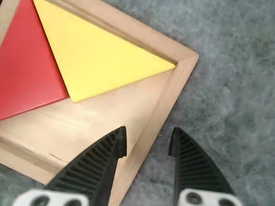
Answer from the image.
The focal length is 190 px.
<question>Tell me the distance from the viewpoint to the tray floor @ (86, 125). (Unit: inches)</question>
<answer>6.1 in</answer>
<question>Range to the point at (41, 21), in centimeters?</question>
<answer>14.6 cm</answer>
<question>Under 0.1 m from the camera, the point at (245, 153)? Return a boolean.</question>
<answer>False</answer>
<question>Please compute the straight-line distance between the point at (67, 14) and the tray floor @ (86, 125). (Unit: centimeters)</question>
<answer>8.5 cm</answer>
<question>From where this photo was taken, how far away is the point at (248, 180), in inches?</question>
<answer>6.0 in</answer>
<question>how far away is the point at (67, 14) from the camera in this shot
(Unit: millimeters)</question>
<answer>146 mm</answer>
